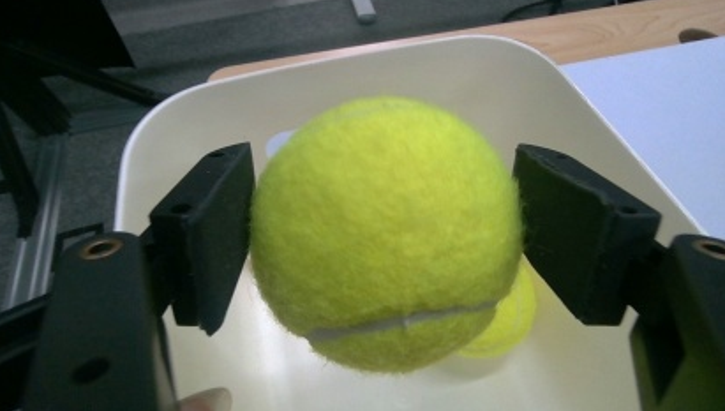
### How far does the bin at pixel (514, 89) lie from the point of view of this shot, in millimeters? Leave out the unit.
184

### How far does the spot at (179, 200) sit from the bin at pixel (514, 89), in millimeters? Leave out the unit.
163

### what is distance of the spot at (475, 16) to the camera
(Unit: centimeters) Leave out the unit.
153.0

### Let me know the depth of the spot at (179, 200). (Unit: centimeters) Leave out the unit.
7.7

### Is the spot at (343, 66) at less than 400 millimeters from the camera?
yes

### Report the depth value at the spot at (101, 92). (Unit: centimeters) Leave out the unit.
131.9

